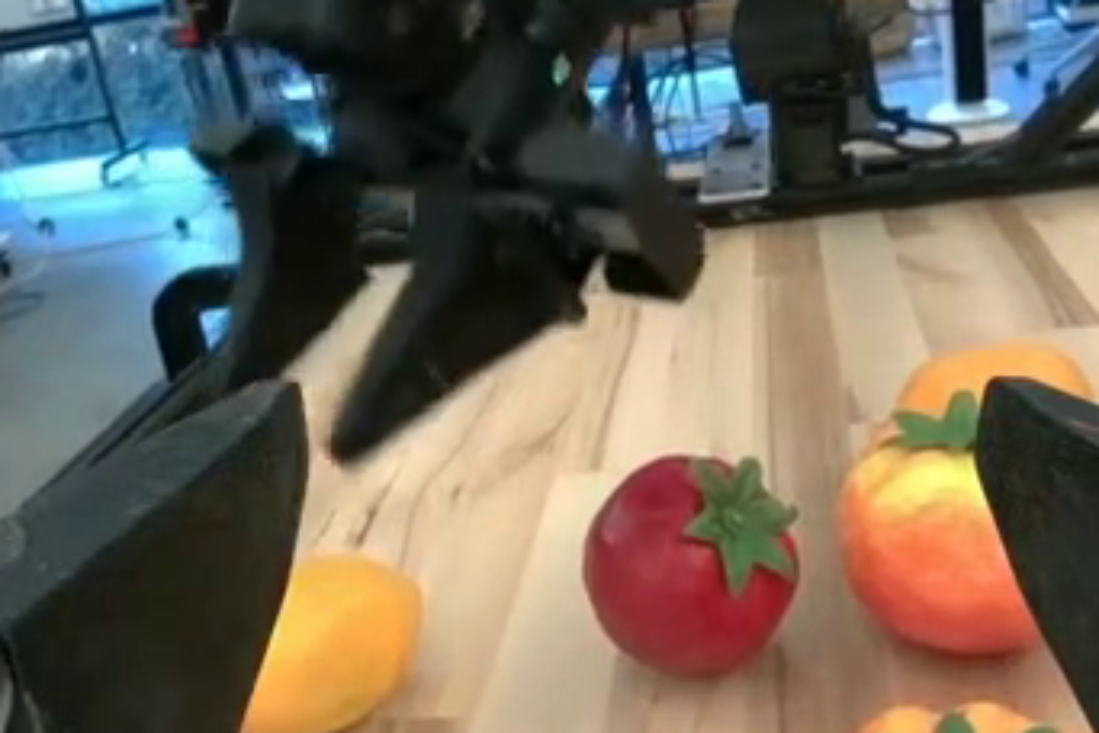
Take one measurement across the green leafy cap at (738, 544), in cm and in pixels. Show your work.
Physical size: about 4.3 cm
Opposite edges: (736, 593), (744, 461)
Size in the image = sqrt((744 - 736)^2 + (593 - 461)^2) = 132 px
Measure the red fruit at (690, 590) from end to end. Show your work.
Physical size: about 6.5 cm
Opposite edges: (690, 458), (690, 673)
Size in the image = 673 - 458 = 215 px
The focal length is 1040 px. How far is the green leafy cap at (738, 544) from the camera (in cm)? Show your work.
Depth = focal length * physical size / size in the image = 1040 * 4.3 / 132 = 33.9 cm
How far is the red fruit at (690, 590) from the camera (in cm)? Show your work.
Depth = focal length * physical size / size in the image = 1040 * 6.5 / 215 = 31.4 cm
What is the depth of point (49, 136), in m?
4.562
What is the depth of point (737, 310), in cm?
61.2
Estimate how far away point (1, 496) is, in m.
2.446
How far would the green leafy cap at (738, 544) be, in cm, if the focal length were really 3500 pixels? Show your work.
Depth = focal length * physical size / size in the image = 3500 * 4.3 / 132 = 114.0 cm
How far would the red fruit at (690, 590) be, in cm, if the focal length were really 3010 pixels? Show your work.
Depth = focal length * physical size / size in the image = 3010 * 6.5 / 215 = 91.0 cm
